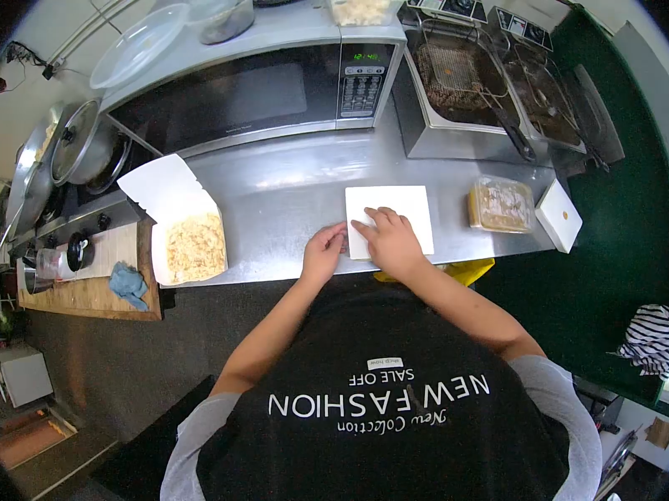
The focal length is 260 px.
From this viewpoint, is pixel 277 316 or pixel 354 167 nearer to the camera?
pixel 277 316

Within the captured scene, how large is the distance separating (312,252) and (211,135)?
0.371 metres

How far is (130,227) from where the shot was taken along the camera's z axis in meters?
0.579

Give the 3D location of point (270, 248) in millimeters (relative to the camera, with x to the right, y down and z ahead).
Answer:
(-134, -5, 529)

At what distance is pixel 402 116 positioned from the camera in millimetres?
553

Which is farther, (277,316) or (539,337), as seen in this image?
(539,337)

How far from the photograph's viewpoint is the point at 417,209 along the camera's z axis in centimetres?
49.5

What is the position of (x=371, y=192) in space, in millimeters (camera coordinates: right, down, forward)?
(73, -115, 501)

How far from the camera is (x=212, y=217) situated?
51.8cm

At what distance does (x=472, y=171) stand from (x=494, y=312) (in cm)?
38.7

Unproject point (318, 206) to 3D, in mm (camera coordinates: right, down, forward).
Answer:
(-34, -93, 541)

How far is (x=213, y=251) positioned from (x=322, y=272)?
24.5cm

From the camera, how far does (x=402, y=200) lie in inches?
19.54

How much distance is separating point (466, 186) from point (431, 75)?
28.7cm

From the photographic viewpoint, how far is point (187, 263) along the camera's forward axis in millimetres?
497

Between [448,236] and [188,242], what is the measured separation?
578 mm

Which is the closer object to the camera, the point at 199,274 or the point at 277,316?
the point at 277,316

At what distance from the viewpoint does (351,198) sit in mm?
501

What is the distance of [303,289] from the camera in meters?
0.419

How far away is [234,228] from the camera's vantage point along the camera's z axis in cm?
53.8

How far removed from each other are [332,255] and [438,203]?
284 millimetres
